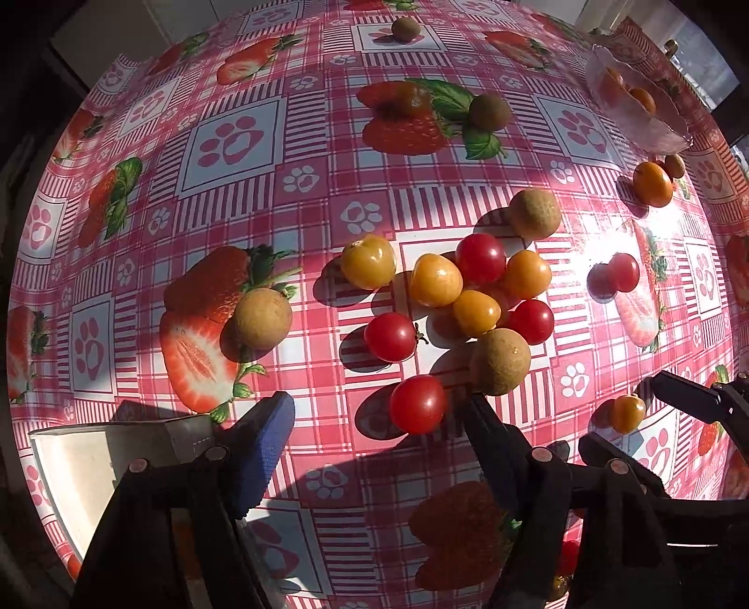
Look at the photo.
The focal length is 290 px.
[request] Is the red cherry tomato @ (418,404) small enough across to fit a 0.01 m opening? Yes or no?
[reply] no
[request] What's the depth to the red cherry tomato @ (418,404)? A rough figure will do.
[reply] 0.10 m
